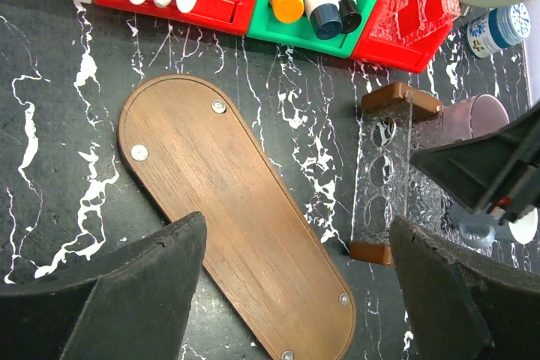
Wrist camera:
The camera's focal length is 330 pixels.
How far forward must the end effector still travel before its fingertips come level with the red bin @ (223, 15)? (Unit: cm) 20.7 cm
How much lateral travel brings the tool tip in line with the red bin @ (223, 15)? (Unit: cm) Left: 6.6 cm
